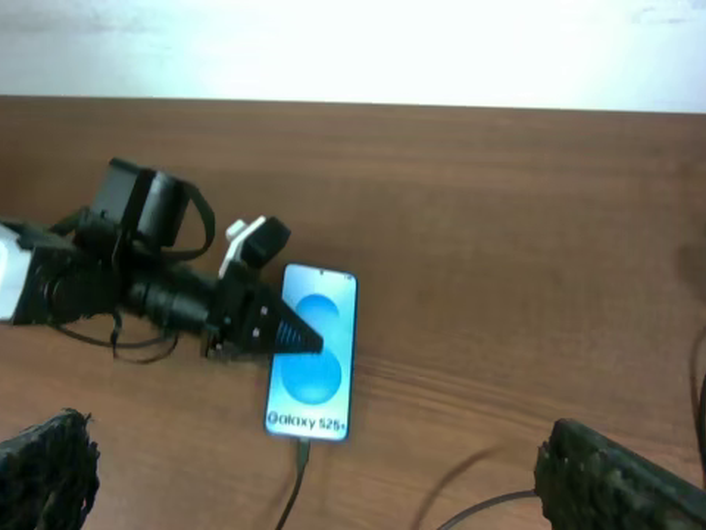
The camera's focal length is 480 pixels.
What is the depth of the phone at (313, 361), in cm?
43.7
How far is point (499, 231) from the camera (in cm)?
52.0
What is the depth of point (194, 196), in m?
0.407
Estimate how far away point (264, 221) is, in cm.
44.7
